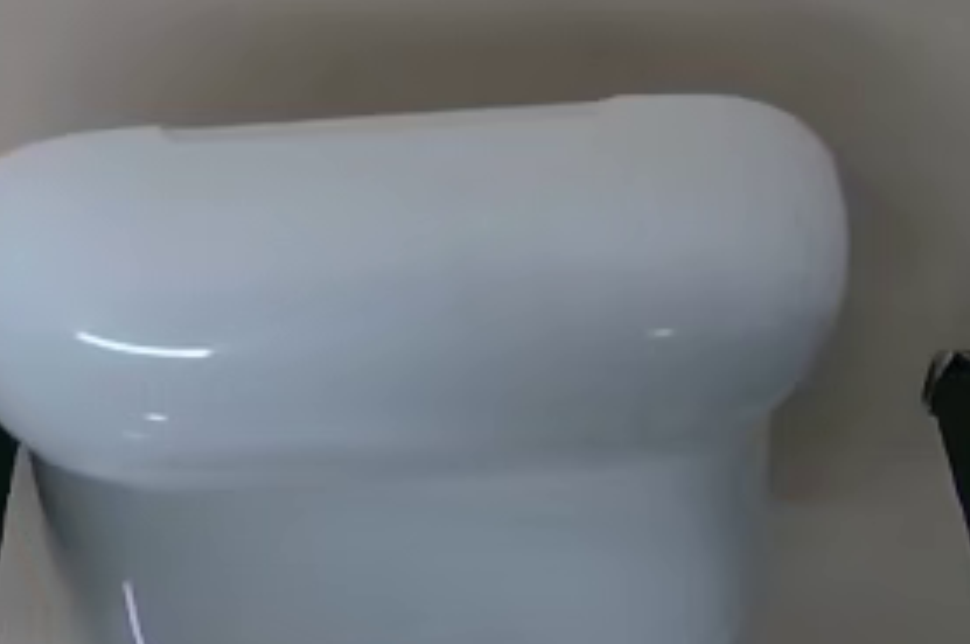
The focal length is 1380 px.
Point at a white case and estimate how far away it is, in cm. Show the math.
Position in the image: (393, 411)
Opposite edges: (24, 450), (783, 403)
Size in pixels = √((783 - 24)² + (450 - 403)²) = 760 px
Actual size ≈ 4.4 cm
Distance = focal length × actual size / size in pixels = 1380 × 4.4 / 760 = 8.0 cm
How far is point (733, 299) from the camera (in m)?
0.074
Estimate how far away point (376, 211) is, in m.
0.074
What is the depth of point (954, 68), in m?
0.089
